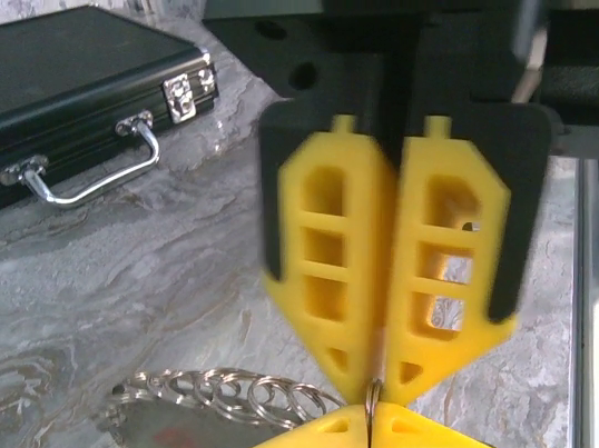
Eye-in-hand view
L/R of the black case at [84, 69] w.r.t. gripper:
left
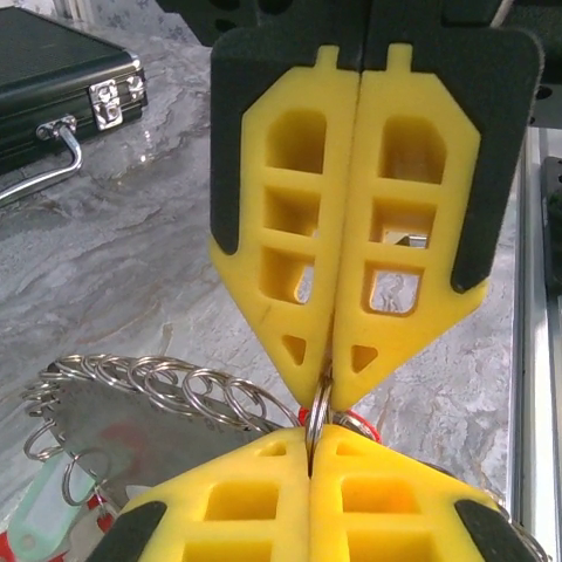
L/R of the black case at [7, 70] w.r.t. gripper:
left
